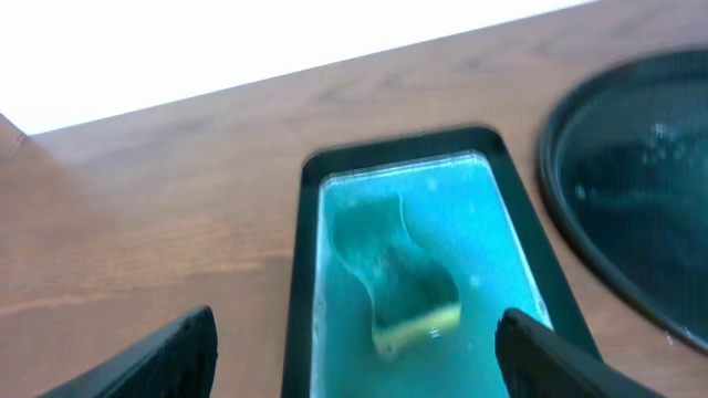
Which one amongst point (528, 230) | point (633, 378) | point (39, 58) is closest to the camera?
point (633, 378)

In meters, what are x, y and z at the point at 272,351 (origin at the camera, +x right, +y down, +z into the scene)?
(-0.065, 0.118, 0.279)

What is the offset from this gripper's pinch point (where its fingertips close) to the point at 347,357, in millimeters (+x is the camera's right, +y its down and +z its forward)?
(-5, 81, 165)

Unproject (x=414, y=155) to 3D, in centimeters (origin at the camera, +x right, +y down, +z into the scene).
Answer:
(5.9, -4.5, 36.6)

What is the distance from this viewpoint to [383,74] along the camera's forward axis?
500mm

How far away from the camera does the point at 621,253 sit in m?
0.268

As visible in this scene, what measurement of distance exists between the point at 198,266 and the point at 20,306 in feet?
0.628

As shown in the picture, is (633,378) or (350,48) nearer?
(633,378)

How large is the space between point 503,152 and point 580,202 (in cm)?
7.6

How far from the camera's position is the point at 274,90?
53.1 cm

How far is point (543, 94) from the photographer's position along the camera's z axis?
40.7cm

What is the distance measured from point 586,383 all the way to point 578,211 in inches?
10.98

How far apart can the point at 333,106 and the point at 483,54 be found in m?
0.215

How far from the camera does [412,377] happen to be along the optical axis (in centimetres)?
24.3

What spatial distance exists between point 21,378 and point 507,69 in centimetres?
59.3

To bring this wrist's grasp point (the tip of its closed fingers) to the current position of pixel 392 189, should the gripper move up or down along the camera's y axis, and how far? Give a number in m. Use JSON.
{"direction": "up", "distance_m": 0.044}

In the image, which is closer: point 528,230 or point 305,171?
point 528,230

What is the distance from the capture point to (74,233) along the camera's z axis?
417mm

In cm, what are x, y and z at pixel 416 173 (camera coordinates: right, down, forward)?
(6.0, -2.7, 36.1)

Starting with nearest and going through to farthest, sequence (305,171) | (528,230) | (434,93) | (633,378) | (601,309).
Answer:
(633,378)
(601,309)
(528,230)
(305,171)
(434,93)

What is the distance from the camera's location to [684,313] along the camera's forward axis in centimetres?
23.2

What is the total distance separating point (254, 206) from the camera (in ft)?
1.268

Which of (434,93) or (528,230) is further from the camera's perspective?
(434,93)

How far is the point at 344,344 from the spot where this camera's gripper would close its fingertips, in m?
0.188

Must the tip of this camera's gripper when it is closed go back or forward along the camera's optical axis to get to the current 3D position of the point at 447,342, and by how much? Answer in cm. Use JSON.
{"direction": "forward", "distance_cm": 15.8}

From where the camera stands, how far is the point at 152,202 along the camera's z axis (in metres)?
0.424

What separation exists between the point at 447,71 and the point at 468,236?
26.5 cm
